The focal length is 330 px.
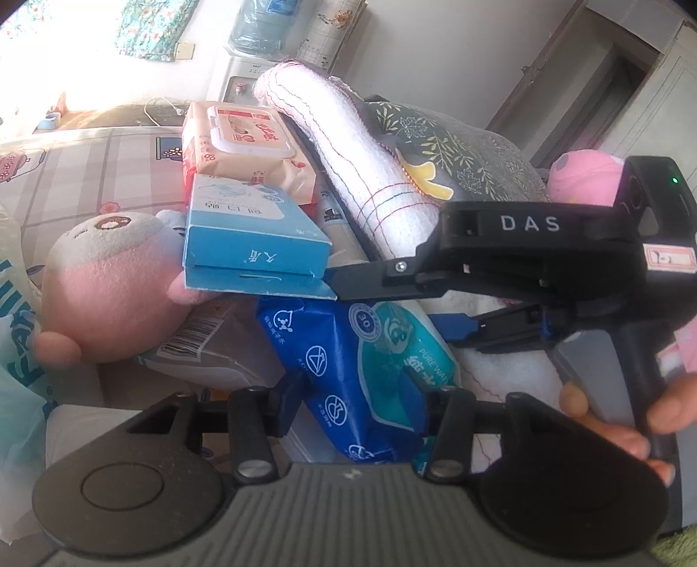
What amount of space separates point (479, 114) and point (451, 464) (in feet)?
7.90

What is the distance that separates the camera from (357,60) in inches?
55.62

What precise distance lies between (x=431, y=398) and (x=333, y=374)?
48 mm

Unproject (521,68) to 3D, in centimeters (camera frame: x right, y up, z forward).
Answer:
(115.5, 156.1, 157.2)

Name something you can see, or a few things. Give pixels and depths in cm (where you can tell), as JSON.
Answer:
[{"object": "small carton", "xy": [253, 244]}, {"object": "plush toy", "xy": [109, 279], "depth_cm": 11.7}, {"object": "rolled towel", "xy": [349, 173], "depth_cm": 27.3}]

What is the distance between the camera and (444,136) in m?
0.35

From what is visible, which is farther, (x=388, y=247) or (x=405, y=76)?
(x=405, y=76)

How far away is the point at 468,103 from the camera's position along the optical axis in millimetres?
1793

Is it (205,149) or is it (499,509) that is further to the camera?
(205,149)

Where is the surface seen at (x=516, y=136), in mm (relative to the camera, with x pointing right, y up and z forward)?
(1478, 1451, 2387)

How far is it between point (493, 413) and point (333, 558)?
0.07 m

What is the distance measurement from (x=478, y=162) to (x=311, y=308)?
0.32 metres

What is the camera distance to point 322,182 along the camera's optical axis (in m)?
0.31

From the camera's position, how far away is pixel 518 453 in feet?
0.20

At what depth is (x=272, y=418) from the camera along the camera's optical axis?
0.309ft

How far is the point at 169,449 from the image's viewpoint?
60 millimetres

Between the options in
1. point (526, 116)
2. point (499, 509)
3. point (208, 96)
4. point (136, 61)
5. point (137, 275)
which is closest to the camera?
point (499, 509)

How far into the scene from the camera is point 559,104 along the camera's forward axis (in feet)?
7.38
